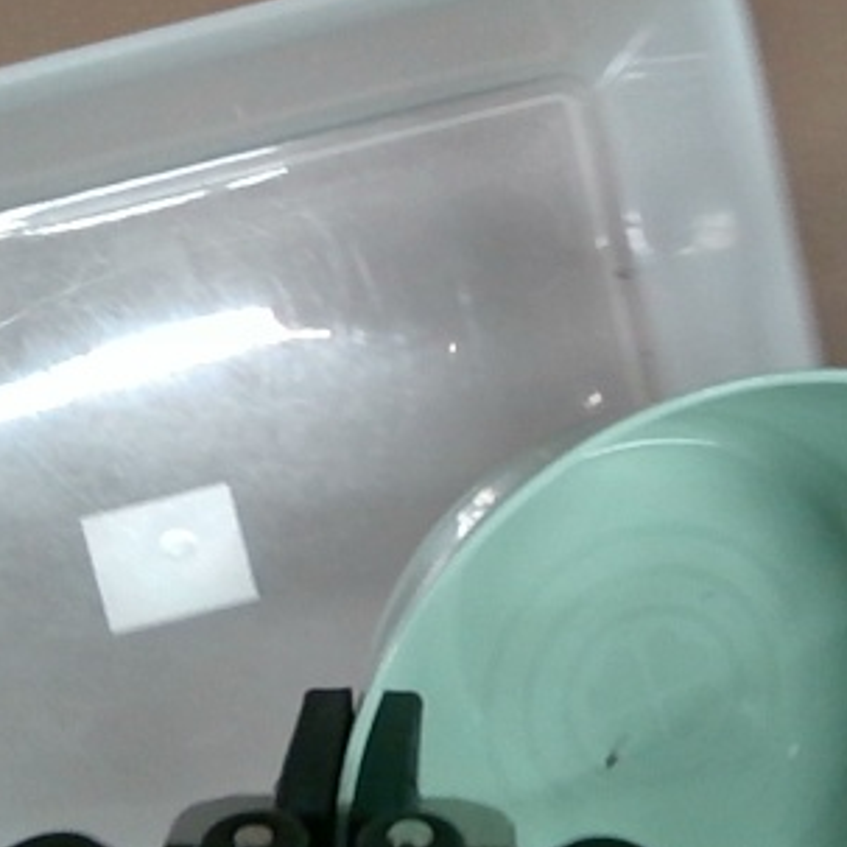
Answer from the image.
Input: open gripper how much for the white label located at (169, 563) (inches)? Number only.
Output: 1.8
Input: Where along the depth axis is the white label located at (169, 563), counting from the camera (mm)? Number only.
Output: 322
